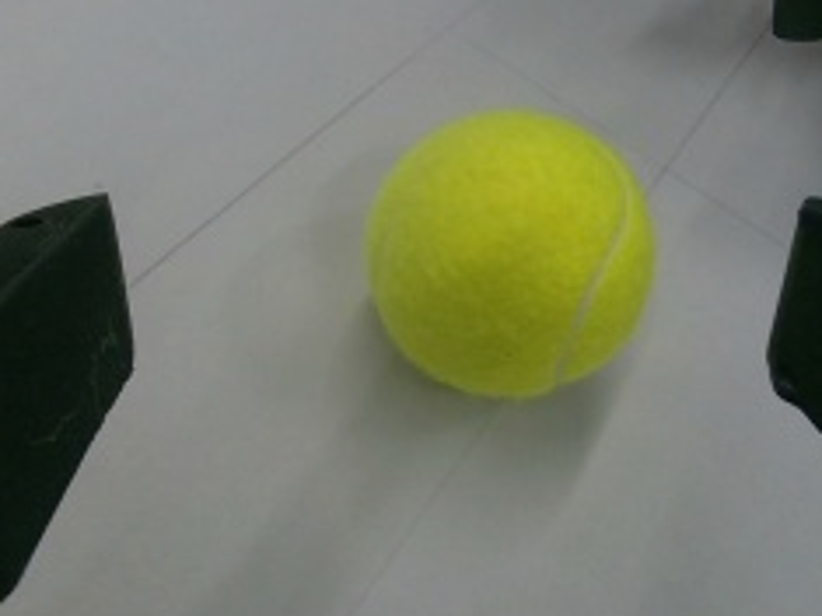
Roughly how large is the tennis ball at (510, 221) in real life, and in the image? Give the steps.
True size ~ 6.2 cm
Opposite edges: (510, 113), (510, 397)
Apparent size = 397 - 113 = 284 px
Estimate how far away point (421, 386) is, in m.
0.196
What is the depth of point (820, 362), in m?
0.089
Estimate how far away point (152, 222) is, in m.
0.203
